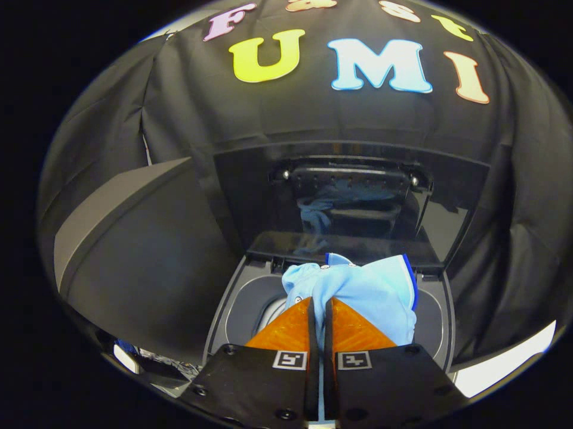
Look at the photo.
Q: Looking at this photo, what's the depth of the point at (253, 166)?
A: around 23.8 centimetres
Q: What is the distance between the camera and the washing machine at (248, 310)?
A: around 31.4 centimetres
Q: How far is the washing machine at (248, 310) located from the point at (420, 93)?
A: around 84.1 centimetres
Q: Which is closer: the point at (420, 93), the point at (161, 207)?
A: the point at (161, 207)
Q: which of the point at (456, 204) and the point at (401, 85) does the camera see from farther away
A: the point at (401, 85)
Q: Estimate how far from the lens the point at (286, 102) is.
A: around 61.7 centimetres
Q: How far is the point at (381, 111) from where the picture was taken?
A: around 51.4 centimetres
